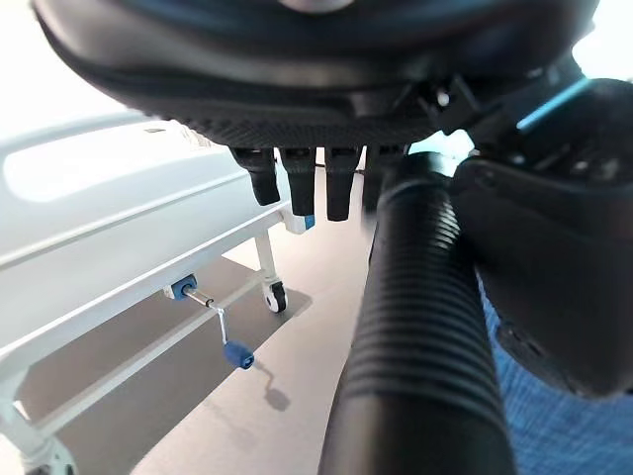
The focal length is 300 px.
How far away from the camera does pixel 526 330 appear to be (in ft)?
0.232

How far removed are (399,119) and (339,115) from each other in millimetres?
13

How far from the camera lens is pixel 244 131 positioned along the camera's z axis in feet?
0.237

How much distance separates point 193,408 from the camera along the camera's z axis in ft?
2.234

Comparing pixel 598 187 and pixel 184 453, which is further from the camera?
pixel 184 453

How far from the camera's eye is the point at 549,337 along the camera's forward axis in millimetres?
66

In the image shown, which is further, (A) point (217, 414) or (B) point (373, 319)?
(A) point (217, 414)

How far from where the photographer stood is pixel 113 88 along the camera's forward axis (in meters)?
0.059

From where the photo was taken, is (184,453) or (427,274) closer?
(427,274)

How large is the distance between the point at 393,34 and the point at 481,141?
27 mm

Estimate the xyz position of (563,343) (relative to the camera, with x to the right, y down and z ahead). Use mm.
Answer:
(50, 20, 64)

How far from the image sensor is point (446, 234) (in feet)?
0.253

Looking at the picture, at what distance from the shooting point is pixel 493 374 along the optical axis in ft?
0.215

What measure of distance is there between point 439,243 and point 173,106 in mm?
68

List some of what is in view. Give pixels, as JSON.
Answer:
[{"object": "black ribbed push handle", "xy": [419, 327]}, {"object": "small blue crank handle", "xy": [236, 355]}]

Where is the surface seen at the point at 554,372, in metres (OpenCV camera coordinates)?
(0.052, 0.029, 0.069)

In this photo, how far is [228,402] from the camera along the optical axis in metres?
0.690

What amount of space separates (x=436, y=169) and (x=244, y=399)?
2.462ft
